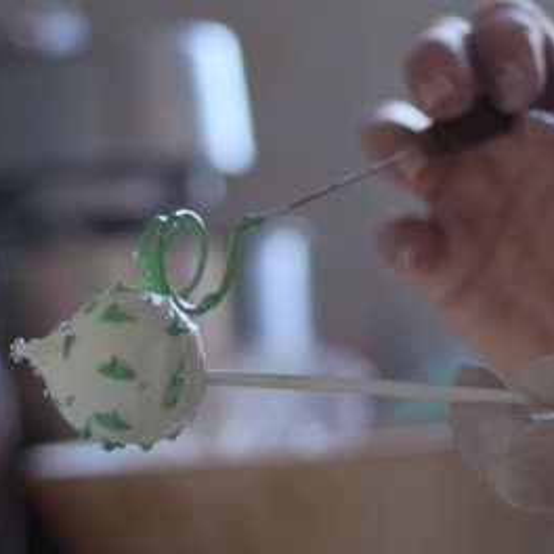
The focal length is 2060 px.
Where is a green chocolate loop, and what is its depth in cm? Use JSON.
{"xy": [162, 248], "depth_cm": 57.6}
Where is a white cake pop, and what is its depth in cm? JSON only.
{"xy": [122, 368], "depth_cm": 55.2}
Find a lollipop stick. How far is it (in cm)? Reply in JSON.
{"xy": [366, 387], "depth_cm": 54.0}
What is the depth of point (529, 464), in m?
0.526
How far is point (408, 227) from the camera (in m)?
0.856
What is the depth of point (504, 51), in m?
0.761
